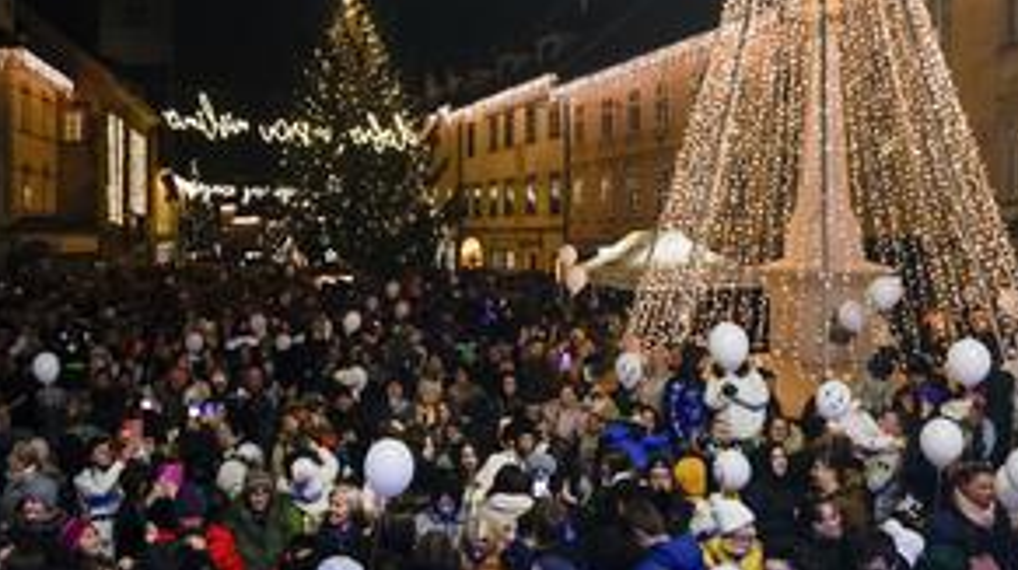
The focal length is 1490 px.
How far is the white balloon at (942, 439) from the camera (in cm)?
968.8
